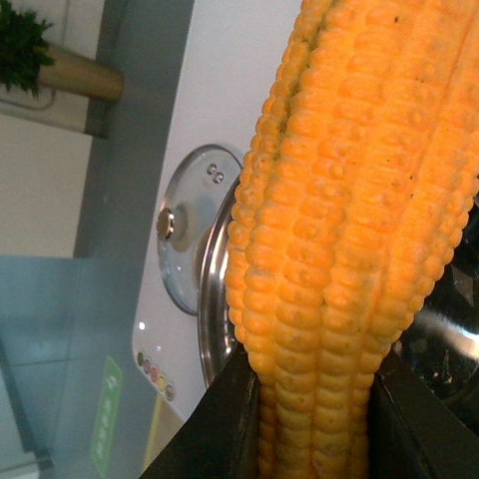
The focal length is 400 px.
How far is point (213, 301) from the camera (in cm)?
30.9
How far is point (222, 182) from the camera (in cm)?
52.1
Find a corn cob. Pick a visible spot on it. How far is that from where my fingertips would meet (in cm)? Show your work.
Where the fingertips would meet: at (306, 333), depth ≈ 10.0 cm
Corn cob: at (367, 157), depth ≈ 7.0 cm
Ahead = object depth - fingertip depth = 7.0 - 10.0 = -3.0 cm
Right of the fingertips ≈ 0.8 cm
Down from the fingertips ≈ -3.8 cm
Distance = √(ahead² + right² + down²) = √((-3.0)² + 0.8² + (-3.8)²) = 4.9 cm
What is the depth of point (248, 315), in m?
0.077
